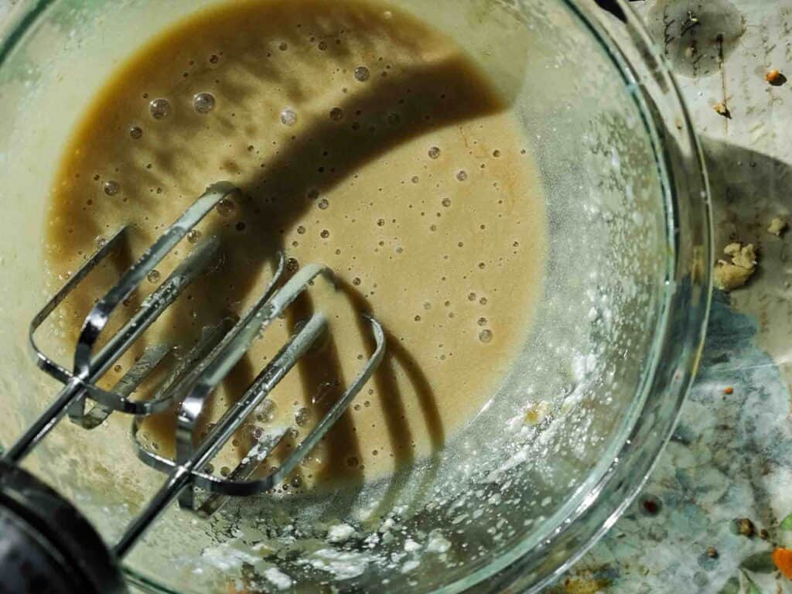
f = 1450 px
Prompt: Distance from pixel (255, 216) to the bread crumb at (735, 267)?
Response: 6.5 inches

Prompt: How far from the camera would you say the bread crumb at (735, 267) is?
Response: 19.5 inches

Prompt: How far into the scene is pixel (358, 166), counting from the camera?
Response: 19.8 inches

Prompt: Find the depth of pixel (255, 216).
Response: 19.9 inches

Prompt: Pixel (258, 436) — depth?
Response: 20.2 inches

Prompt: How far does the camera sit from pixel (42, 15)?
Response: 18.0 inches

